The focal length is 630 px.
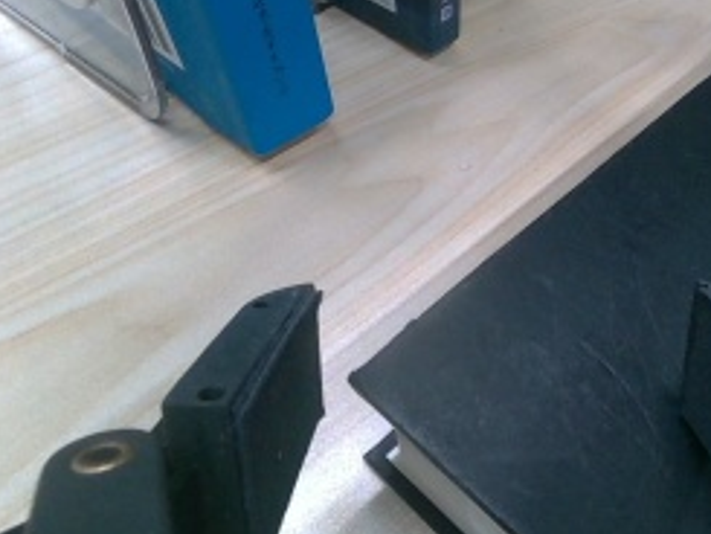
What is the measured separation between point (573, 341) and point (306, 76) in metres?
0.111

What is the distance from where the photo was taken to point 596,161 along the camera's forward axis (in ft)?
0.629

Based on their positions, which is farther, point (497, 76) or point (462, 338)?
point (497, 76)

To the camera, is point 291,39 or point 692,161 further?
point 291,39

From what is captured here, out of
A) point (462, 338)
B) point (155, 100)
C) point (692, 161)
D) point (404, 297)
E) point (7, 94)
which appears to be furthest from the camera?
point (7, 94)

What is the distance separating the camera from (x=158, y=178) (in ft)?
0.636

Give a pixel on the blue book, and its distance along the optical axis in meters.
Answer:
(233,27), 0.162 meters

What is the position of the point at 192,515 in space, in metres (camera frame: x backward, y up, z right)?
(-0.072, -0.028, -0.018)

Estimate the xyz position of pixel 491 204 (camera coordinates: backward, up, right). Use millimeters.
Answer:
(-182, 18, 40)

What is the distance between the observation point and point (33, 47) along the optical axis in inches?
9.25

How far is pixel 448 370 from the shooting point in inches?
4.30

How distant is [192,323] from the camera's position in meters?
0.163

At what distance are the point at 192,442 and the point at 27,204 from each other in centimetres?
14.5

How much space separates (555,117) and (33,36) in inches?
7.25

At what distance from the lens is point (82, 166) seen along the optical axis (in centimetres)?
19.8

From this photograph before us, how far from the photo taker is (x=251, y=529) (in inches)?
2.84

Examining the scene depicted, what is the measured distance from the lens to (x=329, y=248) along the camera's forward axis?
175 mm
